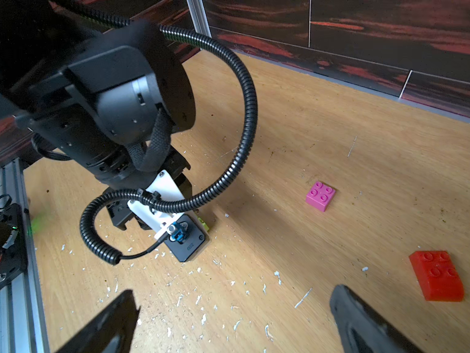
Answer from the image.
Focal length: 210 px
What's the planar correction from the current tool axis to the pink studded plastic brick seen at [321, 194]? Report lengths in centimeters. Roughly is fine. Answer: The gripper should go 14 cm to the right and 7 cm down.
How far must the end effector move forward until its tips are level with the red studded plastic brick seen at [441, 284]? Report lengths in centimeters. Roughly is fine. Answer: Roughly 9 cm ahead of the tips.
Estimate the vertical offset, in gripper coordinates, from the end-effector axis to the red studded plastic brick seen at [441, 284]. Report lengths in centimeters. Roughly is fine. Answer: The TCP, moving up or down in the gripper frame to center on the red studded plastic brick seen at [441, 284], needs to go 11 cm down.
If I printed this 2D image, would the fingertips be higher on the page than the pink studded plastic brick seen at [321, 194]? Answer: No.
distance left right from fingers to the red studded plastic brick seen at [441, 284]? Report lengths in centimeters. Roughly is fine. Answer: Estimate: 23 cm to the right.
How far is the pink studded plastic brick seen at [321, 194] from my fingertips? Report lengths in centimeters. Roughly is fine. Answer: Estimated at 26 cm.
